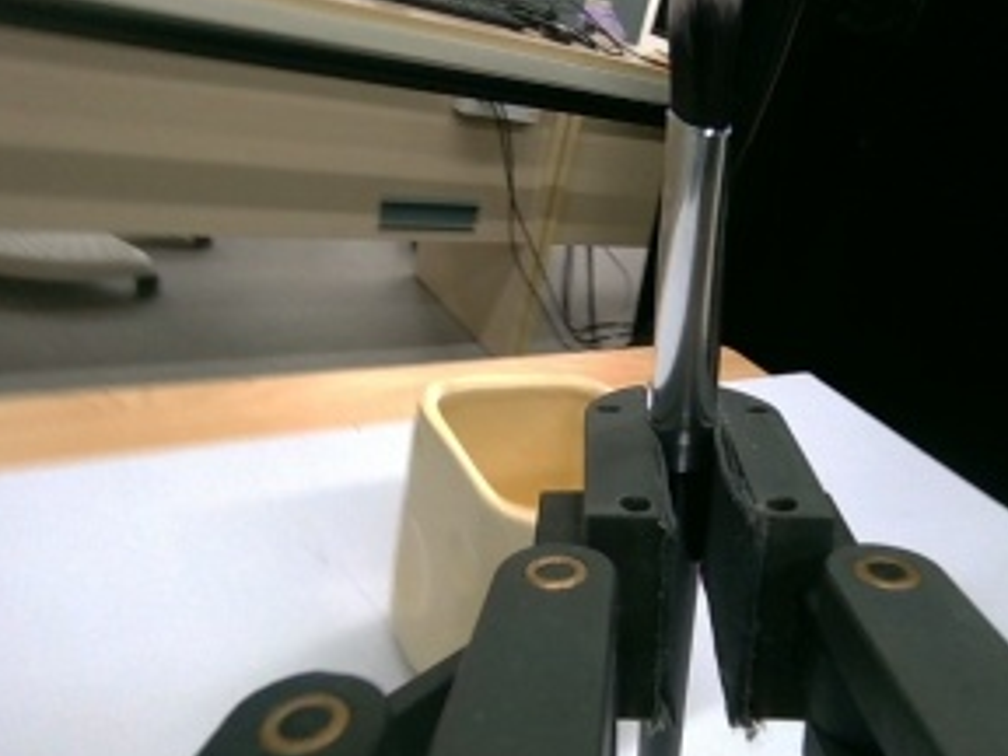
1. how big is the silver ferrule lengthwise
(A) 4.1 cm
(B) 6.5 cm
(A)
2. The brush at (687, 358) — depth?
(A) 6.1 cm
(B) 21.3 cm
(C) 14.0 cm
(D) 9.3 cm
(D)
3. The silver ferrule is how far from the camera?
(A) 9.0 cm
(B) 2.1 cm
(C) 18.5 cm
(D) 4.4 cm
(A)
